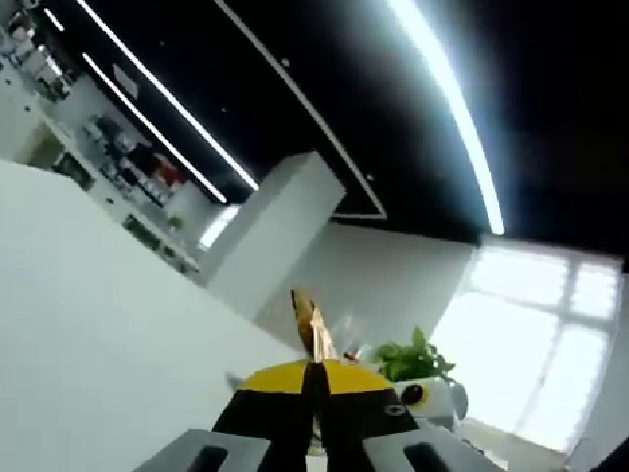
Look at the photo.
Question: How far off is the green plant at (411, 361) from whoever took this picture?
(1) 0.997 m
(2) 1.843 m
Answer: 1

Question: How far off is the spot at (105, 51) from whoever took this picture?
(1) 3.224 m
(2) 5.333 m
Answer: 1

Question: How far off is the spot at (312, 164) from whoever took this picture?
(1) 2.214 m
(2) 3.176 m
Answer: 2

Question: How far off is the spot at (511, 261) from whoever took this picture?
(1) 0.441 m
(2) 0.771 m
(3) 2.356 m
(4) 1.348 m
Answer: 3

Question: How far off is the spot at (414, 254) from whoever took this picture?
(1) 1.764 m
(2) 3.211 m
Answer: 2

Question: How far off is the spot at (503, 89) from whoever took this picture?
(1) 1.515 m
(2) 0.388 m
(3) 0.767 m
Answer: 1

